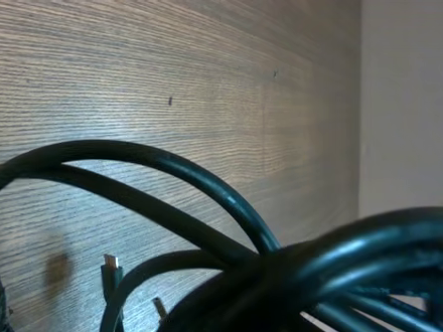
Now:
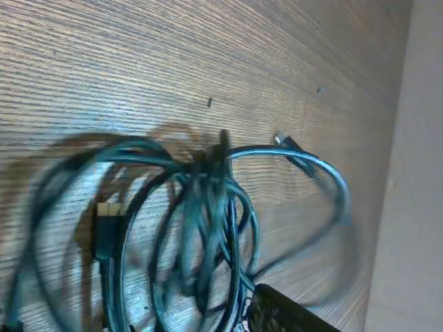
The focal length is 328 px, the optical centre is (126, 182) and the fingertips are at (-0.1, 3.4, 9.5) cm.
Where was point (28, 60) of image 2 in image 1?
[7, 91]
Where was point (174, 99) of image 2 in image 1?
[137, 103]
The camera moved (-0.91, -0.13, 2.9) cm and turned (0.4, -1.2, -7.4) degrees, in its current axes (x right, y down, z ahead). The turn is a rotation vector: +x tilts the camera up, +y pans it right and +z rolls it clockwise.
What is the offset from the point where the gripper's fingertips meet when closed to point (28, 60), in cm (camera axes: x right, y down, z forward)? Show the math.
In image 1: (7, 91)
Lens distortion: small
Corrected for the turn = (7, 91) rotated by (-0.4, 1.2, 7.4) degrees = (27, 80)
Parallax in y = 80 - 60 = 20 px
Pixels from centre = 80 - 182 = -102 px
Depth = (focal length · move down - pixels from centre · move ahead) / parallax = (328 · (-0.13) - (-102) · 2.9) / 20 = (-42.64 - (-295.8)) / 20 = 253.16 / 20 = 12.7 cm
Right of the camera = (x - centre x) · depth / focal length = (28 - 126) · 12.7 / 328 = -3.8 cm
Down from the camera = (y - centre y) · depth / focal length = (60 - 182) · 12.7 / 328 = -4.7 cm
Offset = (right, down, depth) - fingertips = (-3.8, -4.7, 12.7) - (-0.1, 3.4, 9.5) = (-3.7, -8.1, 3.2) cm
Is that point where the fingertips would close? no
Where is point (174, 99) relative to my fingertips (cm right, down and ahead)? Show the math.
In image 1: (137, 103)
Lens distortion: small
Corrected for the turn = (137, 103) rotated by (-0.4, 1.2, 7.4) degrees = (154, 108)
Parallax in x = 154 - 174 = -20 px
Pixels from centre = 154 - 126 = 28 px
Depth = (focal length · move right - pixels from centre · move ahead) / parallax = (328 · (-0.91) - 28 · 2.9) / (-20) = (-298.48 - 81.2) / (-20) = -379.68 / (-20) = 19.0 cm
Right of the camera = (x - centre x) · depth / focal length = (174 - 126) · 19.0 / 328 = 2.8 cm
Down from the camera = (y - centre y) · depth / focal length = (99 - 182) · 19.0 / 328 = -4.8 cm
Offset = (right, down, depth) - fingertips = (2.8, -4.8, 19.0) - (-0.1, 3.4, 9.5) = (2.9, -8.2, 9.5) cm
Is that point where the fingertips would close? no
